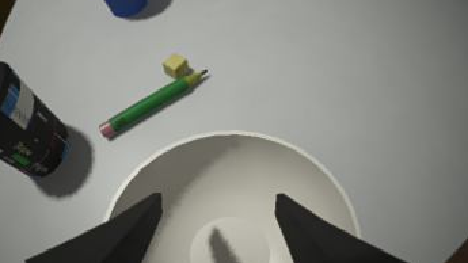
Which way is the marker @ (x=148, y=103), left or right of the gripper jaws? left
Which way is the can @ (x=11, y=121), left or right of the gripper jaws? left
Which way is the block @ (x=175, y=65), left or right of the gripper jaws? left
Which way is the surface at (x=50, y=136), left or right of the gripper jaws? left
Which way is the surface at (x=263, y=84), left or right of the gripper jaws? right
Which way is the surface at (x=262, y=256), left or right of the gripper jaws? right
